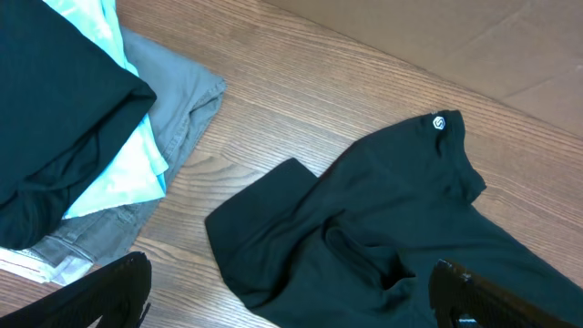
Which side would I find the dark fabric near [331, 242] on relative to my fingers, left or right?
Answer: right
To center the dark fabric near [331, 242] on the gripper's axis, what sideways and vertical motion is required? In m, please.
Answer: right by 0.050, down by 0.192
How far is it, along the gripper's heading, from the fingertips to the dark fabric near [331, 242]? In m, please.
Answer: 0.234
